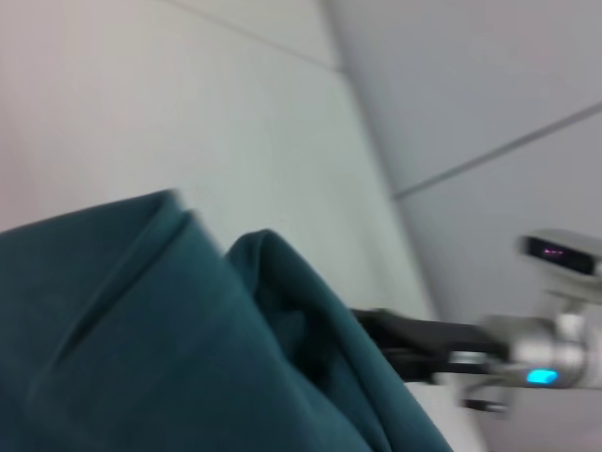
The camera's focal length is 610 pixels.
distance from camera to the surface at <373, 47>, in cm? 86.7 centimetres.
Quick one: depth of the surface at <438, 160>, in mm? 833 millimetres.
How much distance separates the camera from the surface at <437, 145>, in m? 0.832 metres.
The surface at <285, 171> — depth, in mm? 657 millimetres.
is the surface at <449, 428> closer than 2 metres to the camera Yes.
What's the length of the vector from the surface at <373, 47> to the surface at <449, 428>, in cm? 52.2 centimetres.
